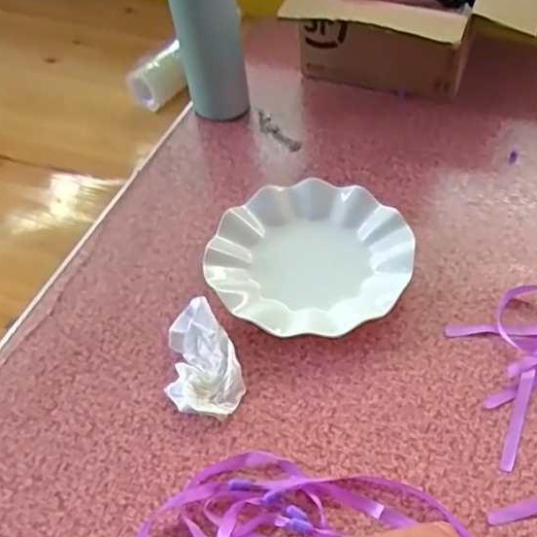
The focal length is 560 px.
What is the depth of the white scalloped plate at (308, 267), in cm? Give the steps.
Edges: (203, 255), (415, 255)
True span ≈ 20.2 cm
Apparent span = 415 − 203 = 212 px
Depth = focal length × true span ÷ apparent span = 560 × 20.2 ÷ 212 = 53.4 cm
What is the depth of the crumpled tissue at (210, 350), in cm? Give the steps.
Edges: (204, 296), (204, 414)
True span ≈ 9.7 cm
Apparent span = 414 − 296 = 118 px
Depth = focal length × true span ÷ apparent span = 560 × 9.7 ÷ 118 = 46.0 cm
